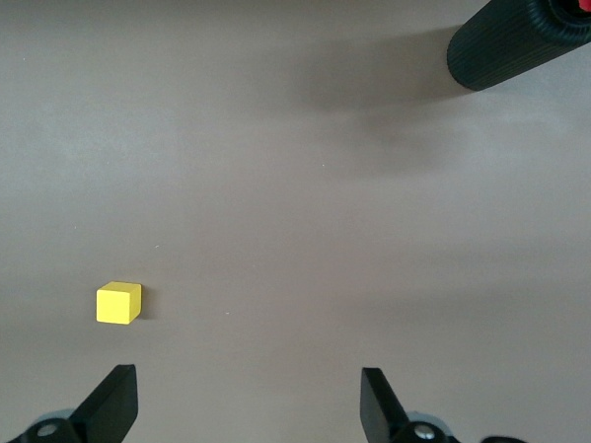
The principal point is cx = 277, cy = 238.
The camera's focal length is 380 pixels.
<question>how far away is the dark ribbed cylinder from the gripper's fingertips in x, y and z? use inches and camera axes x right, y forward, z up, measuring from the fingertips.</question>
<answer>(10.1, 9.2, 10.4)</answer>
